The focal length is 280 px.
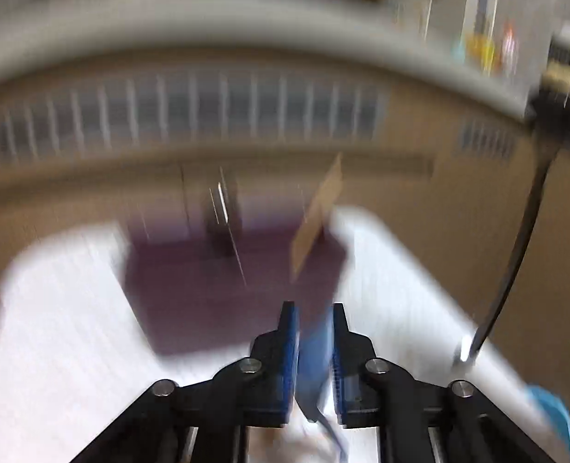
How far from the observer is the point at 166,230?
23.3cm

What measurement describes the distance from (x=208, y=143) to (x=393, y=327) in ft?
1.022

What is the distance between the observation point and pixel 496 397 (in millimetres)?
203

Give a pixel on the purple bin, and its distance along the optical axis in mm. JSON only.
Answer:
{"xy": [227, 292], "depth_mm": 194}

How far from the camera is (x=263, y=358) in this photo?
0.276ft

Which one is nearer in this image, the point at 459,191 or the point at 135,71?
the point at 135,71

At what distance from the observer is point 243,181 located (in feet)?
1.259

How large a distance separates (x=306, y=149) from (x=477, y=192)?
0.476 m

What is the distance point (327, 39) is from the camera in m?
0.279

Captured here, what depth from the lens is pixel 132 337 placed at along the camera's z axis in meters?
0.245

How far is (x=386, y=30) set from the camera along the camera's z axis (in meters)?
0.287

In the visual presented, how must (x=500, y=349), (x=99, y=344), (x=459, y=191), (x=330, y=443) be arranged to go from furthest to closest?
(x=500, y=349) → (x=459, y=191) → (x=99, y=344) → (x=330, y=443)

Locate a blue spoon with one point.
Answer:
[312, 357]

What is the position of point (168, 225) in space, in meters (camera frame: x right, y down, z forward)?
(-0.102, -0.005, 0.233)

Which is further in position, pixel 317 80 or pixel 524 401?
pixel 317 80

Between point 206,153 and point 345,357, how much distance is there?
31.6 centimetres

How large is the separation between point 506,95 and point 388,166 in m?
0.334

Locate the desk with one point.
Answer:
[56,315]

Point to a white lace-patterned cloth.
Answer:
[79, 338]

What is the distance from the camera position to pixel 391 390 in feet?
0.202

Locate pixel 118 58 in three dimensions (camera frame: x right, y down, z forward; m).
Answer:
(-0.193, -0.192, 0.236)
